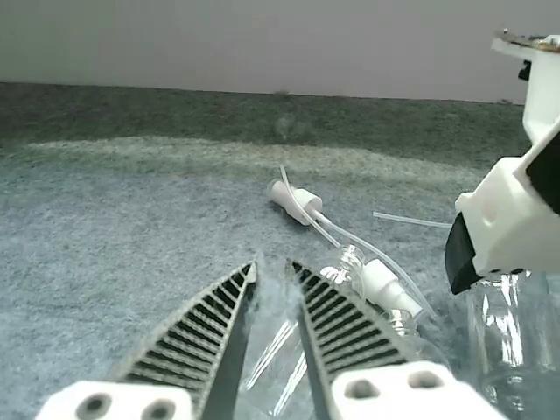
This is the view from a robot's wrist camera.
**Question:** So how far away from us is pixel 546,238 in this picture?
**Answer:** About 0.152 m.

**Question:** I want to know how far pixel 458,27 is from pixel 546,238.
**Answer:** About 0.309 m.

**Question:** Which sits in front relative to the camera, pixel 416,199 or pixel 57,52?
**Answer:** Pixel 416,199.

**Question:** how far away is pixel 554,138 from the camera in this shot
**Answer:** About 0.137 m.

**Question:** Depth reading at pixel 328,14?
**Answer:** About 0.389 m.

